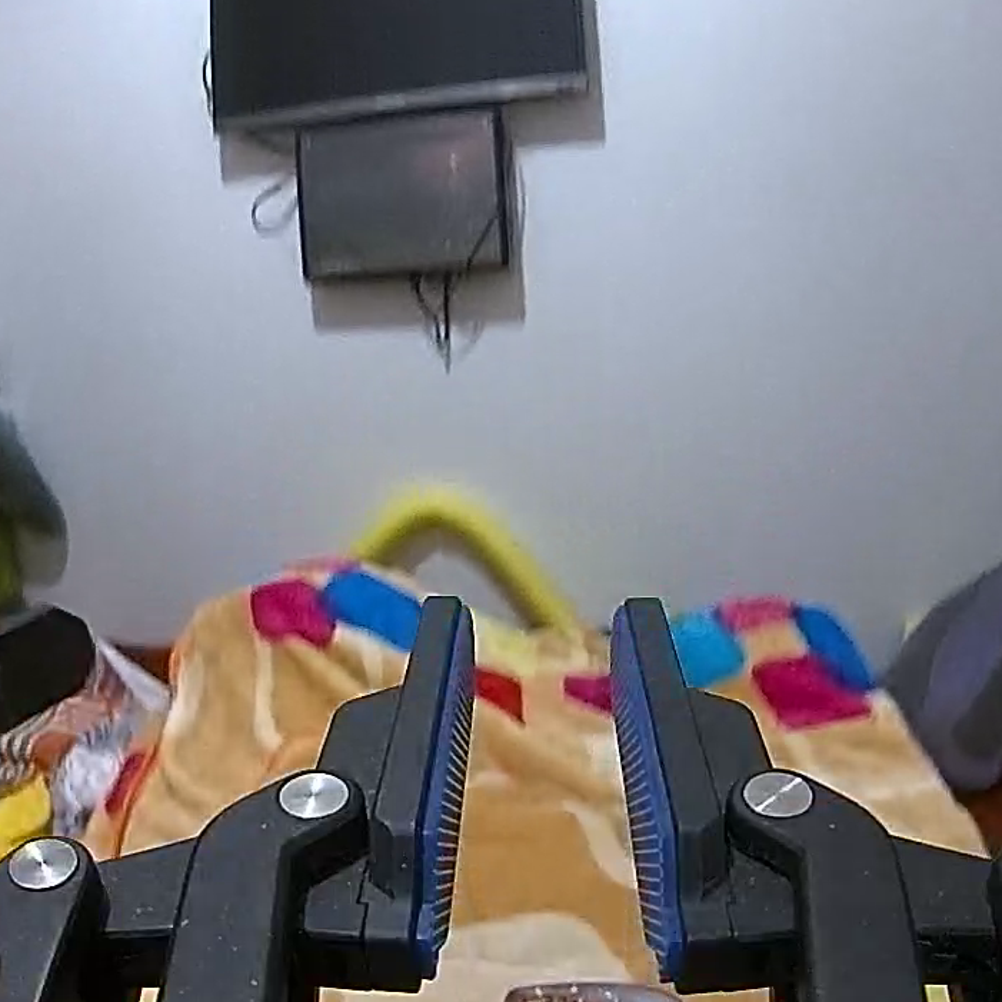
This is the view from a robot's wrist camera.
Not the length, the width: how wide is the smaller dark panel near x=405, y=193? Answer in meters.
0.380 meters.
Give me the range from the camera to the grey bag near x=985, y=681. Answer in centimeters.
134.7 centimeters.
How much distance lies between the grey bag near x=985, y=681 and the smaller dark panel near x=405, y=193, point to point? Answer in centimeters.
134.6 centimeters.
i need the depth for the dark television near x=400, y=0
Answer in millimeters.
1475 millimeters.
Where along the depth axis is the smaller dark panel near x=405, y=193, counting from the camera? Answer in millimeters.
1539 millimeters.
